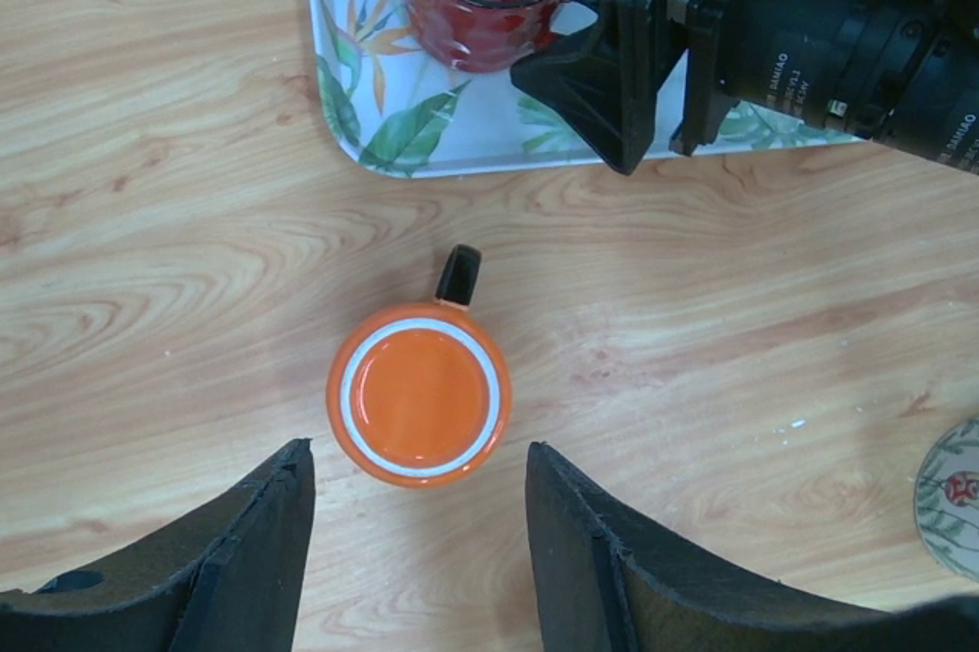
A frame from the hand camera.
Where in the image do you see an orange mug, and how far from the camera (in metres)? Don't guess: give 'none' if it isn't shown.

[419, 395], 0.293 metres

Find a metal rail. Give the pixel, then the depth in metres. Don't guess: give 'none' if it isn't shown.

none

